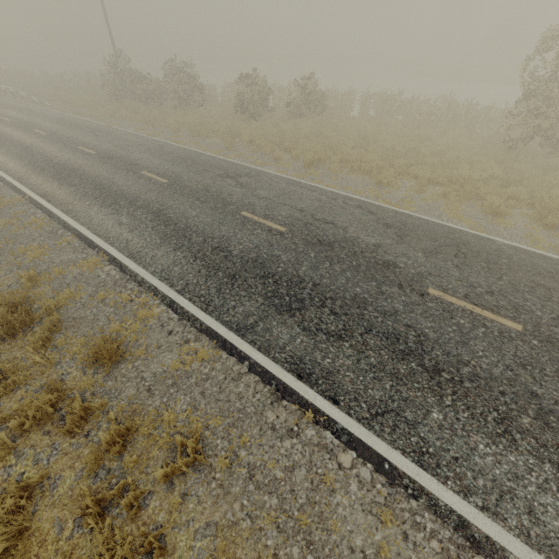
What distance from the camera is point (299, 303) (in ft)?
19.7

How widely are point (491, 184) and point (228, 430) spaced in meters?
13.2

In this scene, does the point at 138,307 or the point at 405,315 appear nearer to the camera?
the point at 405,315

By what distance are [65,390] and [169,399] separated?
6.08ft

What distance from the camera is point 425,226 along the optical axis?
8523mm

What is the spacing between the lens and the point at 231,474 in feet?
12.7

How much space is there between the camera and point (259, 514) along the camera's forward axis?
3555 mm

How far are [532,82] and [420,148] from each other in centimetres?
530

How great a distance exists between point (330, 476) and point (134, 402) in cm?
328

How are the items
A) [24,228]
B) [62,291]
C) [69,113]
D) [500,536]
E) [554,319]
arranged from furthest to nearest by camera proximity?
[69,113], [24,228], [62,291], [554,319], [500,536]

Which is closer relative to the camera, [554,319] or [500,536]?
[500,536]

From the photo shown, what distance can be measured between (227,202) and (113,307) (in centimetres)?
507

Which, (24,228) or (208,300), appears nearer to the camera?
(208,300)

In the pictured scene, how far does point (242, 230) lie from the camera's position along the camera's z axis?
8.23m

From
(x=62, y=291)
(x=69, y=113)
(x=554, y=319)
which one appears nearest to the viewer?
(x=554, y=319)

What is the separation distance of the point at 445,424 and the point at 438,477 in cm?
74

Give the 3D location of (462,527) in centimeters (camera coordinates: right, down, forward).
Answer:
(221, 301, 338)

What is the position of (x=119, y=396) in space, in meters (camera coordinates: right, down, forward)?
(-2.71, 1.97, 4.73)

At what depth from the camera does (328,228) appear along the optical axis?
830 cm

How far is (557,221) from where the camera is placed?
857 centimetres

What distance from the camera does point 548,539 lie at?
3238 mm

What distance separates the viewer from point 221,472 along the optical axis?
3.90 meters
